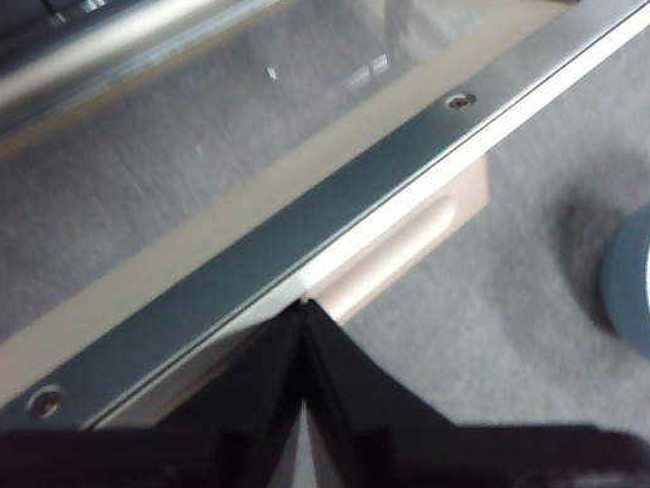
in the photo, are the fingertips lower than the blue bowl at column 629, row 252 Yes
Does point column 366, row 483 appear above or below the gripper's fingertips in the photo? Below
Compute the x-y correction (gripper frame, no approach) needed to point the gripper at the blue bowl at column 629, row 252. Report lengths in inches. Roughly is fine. Right by 8 inches / down by 3 inches
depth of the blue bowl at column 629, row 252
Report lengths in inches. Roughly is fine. About 14 inches
